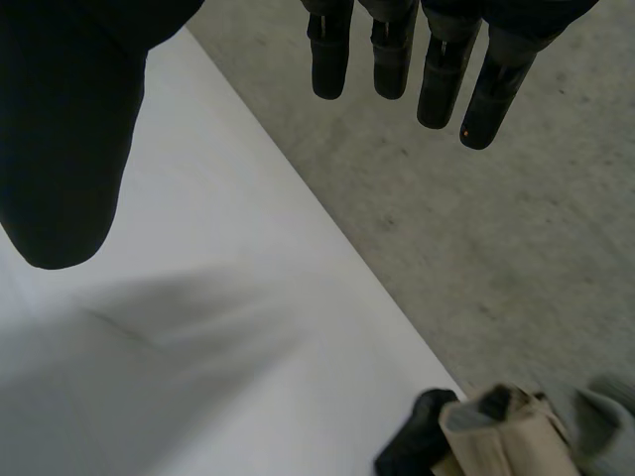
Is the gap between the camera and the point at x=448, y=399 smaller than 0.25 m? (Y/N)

N.

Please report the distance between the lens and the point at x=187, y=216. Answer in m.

About 0.32 m.

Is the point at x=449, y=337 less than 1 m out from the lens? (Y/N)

Y.

